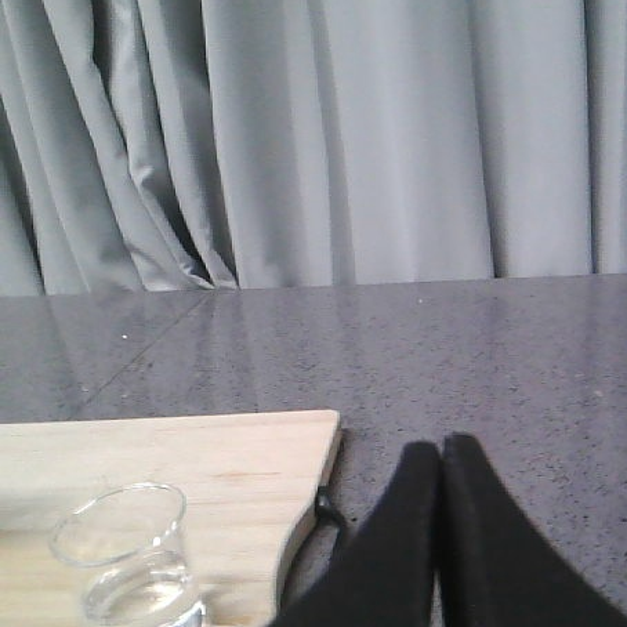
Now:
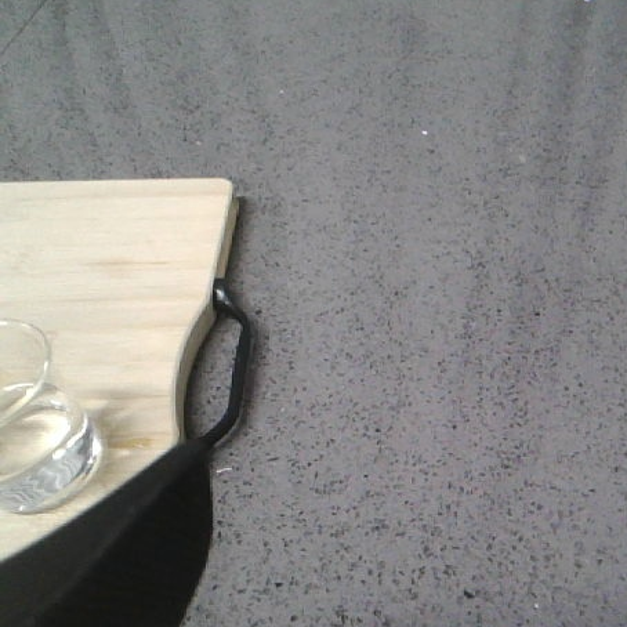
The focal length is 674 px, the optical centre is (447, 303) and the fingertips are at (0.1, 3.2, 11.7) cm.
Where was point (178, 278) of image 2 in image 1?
[287, 485]
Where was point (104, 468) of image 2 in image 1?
out of view
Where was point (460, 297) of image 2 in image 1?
[546, 505]
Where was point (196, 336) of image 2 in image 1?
[298, 535]
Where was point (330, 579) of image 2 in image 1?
out of view
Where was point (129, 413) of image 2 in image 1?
[233, 595]
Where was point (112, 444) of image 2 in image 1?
[215, 621]
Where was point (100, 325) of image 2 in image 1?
[215, 523]
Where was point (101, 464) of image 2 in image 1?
out of view
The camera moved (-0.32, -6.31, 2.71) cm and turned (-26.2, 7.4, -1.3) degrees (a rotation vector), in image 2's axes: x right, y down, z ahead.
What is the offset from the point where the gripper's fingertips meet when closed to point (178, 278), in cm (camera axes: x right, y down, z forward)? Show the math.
Match in image 1: (287, 485)
Lens distortion: small
Without the rotation = (287, 485) rotated by (26.2, -7.4, 1.3) degrees = (193, 167)
Disparity in y = 167 - 278 = -111 px
Pixels from centre = 167 - 303 = -136 px
Depth = (focal length · move down - pixels from centre · move ahead) / disparity = (674 · (-6.31) - (-136) · 2.71) / (-111) = (-4252.94 - (-368.56)) / (-111) = -3884.38 / (-111) = 35.0 cm
Right of the camera ≈ -13.8 cm
Down from the camera ≈ -1.3 cm
Offset = (right, down, depth) - fingertips = (-13.8, -1.3, 35.0) - (0.1, 3.2, 11.7) = (-13.9, -4.5, 23.3) cm
Between the fingers? no
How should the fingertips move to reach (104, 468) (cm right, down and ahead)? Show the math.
Match in image 1: out of view, so can't triangulate
Estimated depth ≈ 26.7 cm
Right of the camera ≈ -13.4 cm
Down from the camera ≈ 6.5 cm
Offset = (right, down, depth) - fingertips = (-13.4, 6.5, 26.7) - (0.1, 3.2, 11.7) = (-13.5, 3.3, 15.0) cm
Between the fingers? no
